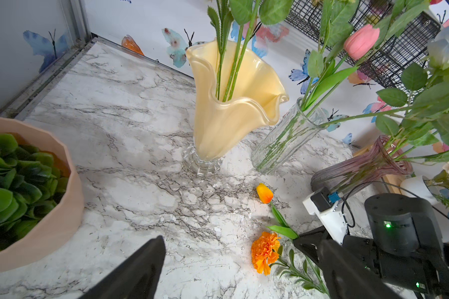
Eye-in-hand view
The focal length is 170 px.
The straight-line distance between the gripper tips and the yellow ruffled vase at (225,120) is 0.150 meters.
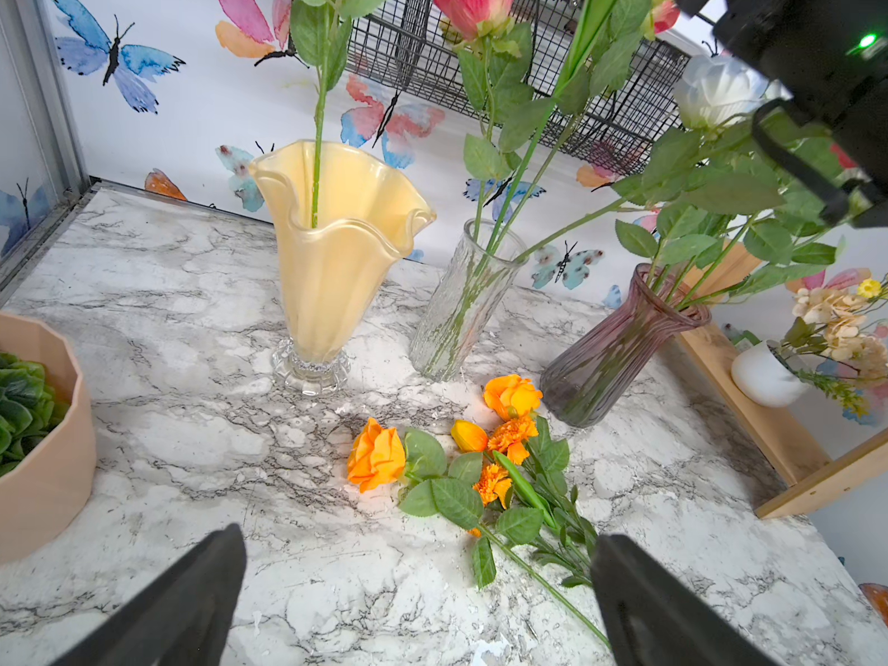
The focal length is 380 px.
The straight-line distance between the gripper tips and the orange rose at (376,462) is 0.271 meters.
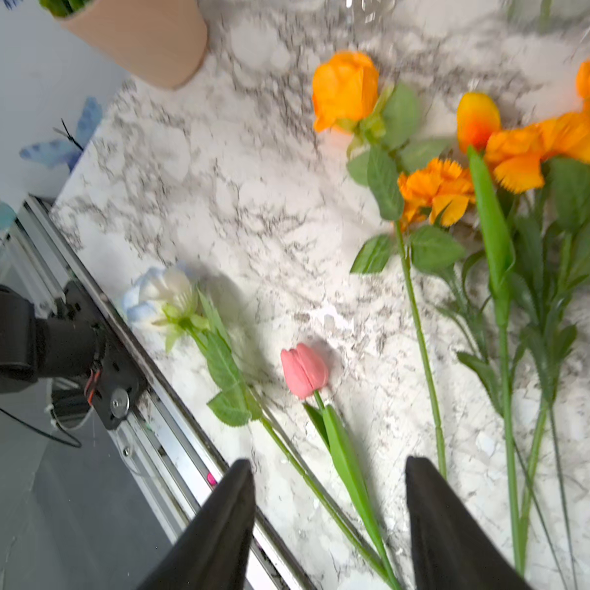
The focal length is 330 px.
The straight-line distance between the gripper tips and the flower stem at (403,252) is 0.203 meters.
